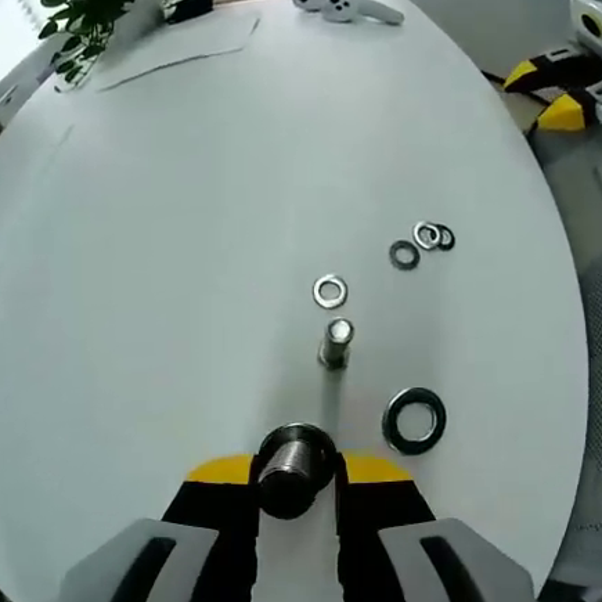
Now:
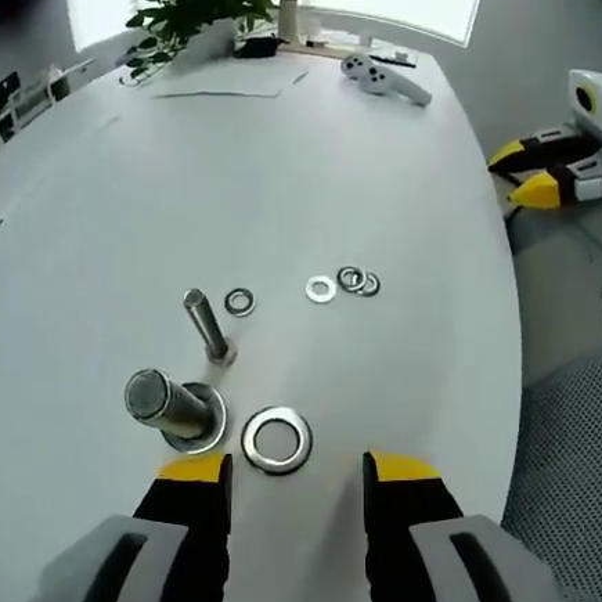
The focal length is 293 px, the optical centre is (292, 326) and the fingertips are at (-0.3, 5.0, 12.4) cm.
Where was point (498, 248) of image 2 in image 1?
[529, 170]
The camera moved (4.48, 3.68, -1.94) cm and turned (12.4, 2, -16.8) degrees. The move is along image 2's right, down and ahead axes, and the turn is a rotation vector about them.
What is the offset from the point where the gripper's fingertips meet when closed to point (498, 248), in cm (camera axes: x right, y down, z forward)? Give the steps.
Match in image 1: (529, 170)
Lens distortion: too large to triangulate
Depth: about 21.6 cm
Right of the camera: about 19.2 cm
Down from the camera: about -7.2 cm
From the fingertips = (right, down, depth) - fingertips = (19.2, -7.2, 21.6) - (-0.3, 5.0, 12.4) = (19.5, -12.2, 9.2) cm
If I closed now, would that point be between the fingertips? no
